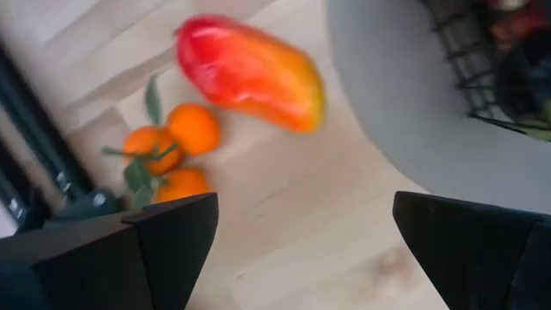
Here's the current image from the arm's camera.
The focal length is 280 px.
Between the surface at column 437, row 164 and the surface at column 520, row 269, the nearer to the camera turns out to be the surface at column 520, row 269.
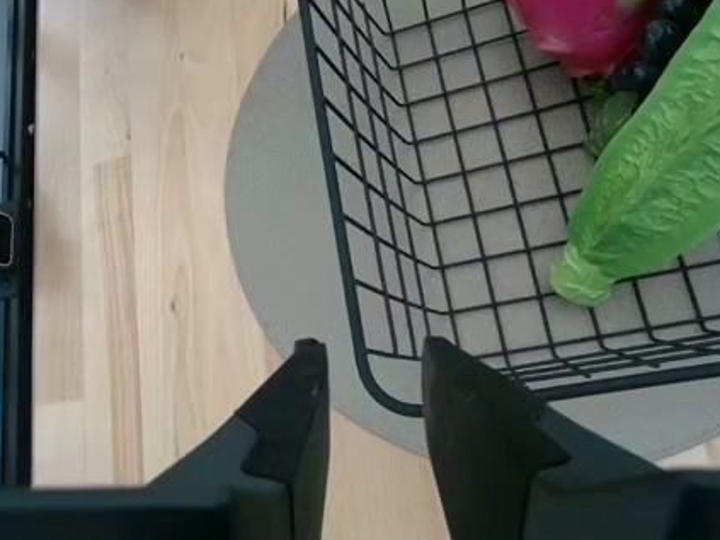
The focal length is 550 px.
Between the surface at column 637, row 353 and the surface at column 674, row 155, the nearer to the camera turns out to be the surface at column 674, row 155.
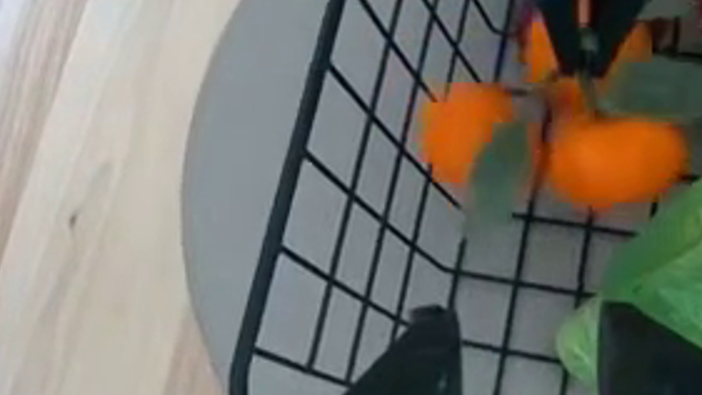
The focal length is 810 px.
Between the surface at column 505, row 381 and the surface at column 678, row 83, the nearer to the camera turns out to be the surface at column 678, row 83.
